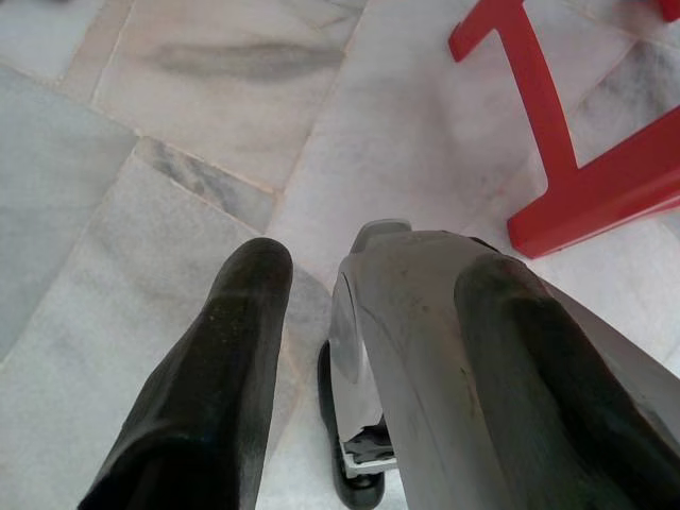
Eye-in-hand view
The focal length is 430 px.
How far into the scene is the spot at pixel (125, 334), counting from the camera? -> 0.531 metres
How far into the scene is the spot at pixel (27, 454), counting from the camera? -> 0.504 metres
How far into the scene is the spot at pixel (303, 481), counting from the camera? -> 0.520 metres
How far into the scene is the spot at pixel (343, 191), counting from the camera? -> 0.568 metres
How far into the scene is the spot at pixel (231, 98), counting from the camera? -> 0.577 metres
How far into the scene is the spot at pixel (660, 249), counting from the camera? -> 0.592 metres
